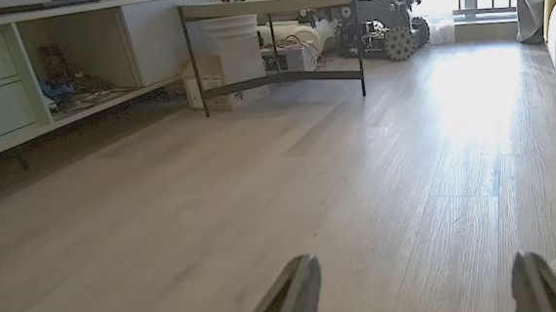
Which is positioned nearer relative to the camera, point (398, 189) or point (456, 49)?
point (398, 189)

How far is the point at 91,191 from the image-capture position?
1675 mm

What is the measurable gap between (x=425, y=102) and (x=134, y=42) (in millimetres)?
1194

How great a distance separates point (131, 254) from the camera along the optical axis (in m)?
1.22

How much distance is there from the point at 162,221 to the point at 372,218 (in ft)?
1.80

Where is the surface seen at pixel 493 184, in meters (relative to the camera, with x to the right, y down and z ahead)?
(0.553, 0.072, 1.178)

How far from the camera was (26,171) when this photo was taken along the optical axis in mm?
1978

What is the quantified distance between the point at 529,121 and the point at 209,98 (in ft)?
4.54

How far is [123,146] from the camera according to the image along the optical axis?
2.11m

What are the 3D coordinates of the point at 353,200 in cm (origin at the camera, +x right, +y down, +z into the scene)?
(19.3, 11.7, 124.8)

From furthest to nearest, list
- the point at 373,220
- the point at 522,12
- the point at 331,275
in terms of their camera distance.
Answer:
the point at 522,12, the point at 373,220, the point at 331,275

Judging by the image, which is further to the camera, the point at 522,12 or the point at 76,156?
the point at 522,12

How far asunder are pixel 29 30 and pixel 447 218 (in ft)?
6.10

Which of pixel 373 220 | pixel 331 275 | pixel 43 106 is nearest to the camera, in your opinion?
pixel 331 275

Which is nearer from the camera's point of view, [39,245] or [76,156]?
[39,245]

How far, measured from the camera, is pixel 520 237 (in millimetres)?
929

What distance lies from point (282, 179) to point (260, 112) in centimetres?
84.4

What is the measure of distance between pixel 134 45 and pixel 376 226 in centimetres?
145.5

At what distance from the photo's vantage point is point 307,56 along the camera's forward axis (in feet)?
9.17

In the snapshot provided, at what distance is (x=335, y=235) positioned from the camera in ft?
3.60

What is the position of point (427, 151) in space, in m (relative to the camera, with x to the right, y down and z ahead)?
(0.463, -0.018, 1.479)

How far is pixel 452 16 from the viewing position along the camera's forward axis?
3.50 meters

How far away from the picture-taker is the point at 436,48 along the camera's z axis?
3.24 metres
